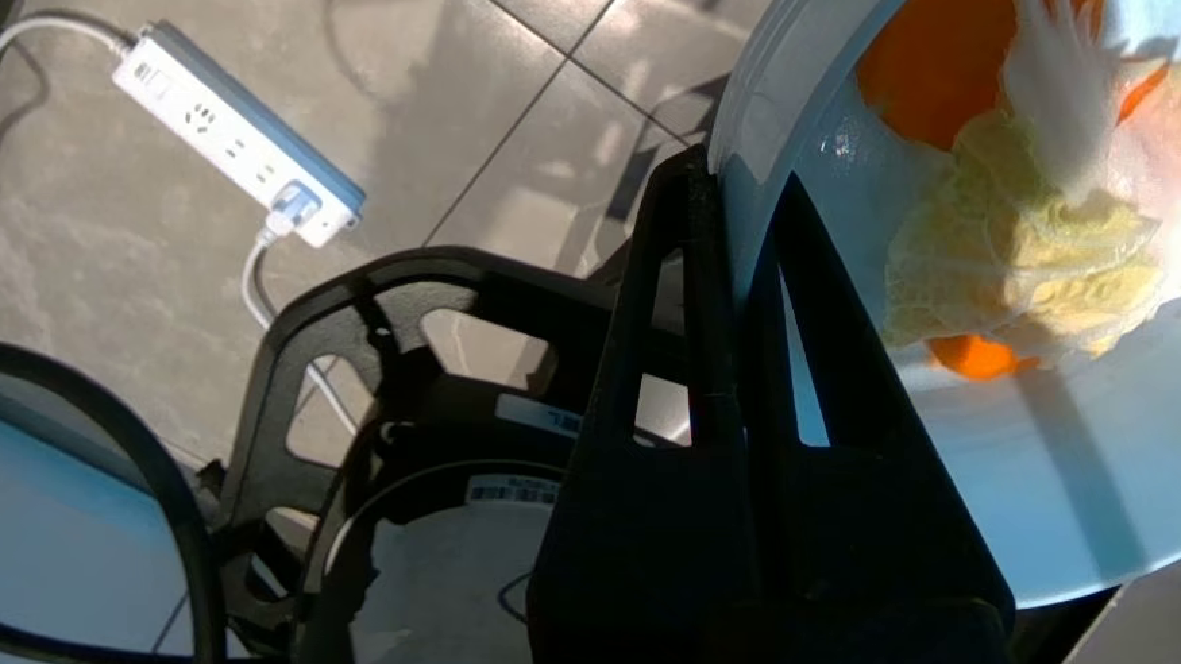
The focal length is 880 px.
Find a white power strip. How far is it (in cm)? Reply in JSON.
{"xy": [174, 80], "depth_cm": 67.4}
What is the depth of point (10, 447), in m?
0.820
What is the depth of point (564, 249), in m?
0.768
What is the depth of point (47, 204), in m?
0.768
